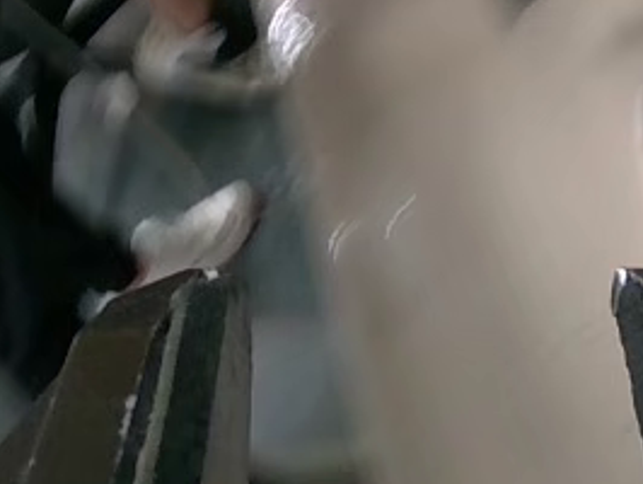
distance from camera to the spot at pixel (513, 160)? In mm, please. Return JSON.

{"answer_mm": 293}

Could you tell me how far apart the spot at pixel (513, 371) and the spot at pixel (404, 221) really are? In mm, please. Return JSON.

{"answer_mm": 69}

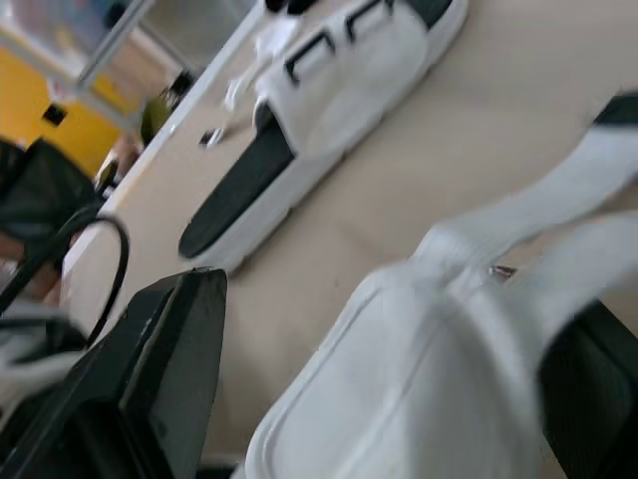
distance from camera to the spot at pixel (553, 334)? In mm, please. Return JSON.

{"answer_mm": 66}

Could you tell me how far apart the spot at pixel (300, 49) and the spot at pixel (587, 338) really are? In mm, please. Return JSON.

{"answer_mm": 202}

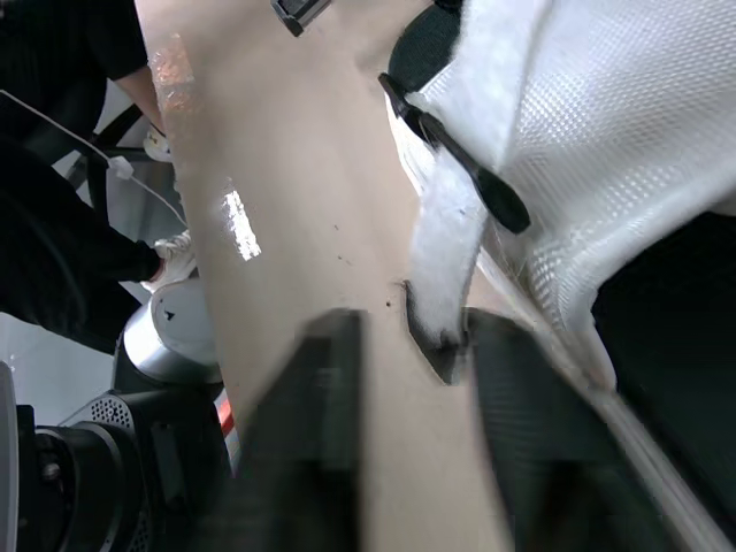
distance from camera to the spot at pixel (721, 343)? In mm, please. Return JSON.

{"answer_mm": 101}

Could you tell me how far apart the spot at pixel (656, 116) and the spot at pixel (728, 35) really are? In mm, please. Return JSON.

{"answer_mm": 22}

